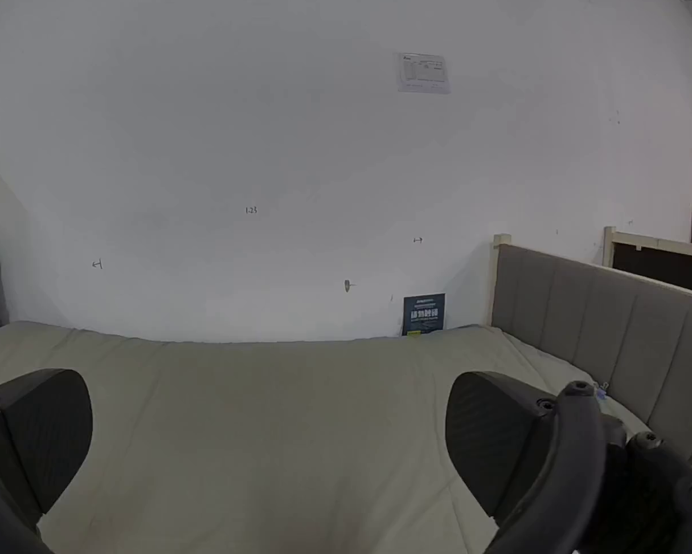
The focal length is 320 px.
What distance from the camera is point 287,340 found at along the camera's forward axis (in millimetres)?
1198

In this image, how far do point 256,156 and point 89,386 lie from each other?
0.910 m

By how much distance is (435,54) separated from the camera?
3.441 feet

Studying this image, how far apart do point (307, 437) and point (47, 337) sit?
104.1 centimetres

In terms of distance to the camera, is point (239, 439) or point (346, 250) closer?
point (239, 439)

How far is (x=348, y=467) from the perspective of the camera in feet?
1.858

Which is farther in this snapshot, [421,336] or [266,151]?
[421,336]

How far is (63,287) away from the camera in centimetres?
99.9

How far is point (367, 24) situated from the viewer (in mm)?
979

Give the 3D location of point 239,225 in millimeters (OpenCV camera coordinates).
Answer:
(-371, -175, 1076)

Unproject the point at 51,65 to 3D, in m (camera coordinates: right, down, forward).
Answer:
(-1.227, -0.881, 0.751)

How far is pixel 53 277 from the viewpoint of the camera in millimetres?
982

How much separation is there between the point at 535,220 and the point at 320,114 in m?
1.002

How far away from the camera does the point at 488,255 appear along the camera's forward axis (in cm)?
125.8

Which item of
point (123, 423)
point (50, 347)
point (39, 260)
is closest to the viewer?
point (123, 423)

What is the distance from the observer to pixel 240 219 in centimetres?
107.1

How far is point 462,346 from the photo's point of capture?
1.058 metres

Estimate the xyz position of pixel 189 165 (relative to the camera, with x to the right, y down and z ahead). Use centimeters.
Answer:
(-54.6, -39.0, 99.4)

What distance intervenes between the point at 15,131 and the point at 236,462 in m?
1.593

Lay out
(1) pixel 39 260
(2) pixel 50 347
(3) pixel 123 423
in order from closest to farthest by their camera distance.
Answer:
(3) pixel 123 423
(2) pixel 50 347
(1) pixel 39 260

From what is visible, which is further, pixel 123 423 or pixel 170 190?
pixel 170 190

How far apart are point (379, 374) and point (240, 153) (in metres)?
0.851

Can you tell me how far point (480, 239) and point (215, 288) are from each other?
1.039m
